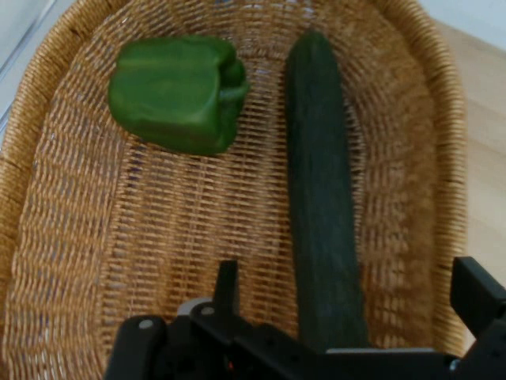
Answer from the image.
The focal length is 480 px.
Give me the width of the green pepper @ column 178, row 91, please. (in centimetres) 8.3 centimetres, roughly.
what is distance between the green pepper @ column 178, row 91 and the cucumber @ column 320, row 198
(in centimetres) roughly 10.7 centimetres
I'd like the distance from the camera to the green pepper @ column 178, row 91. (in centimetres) 28.9 centimetres or so.
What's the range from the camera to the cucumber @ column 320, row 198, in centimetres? Somewhere near 27.1 centimetres.
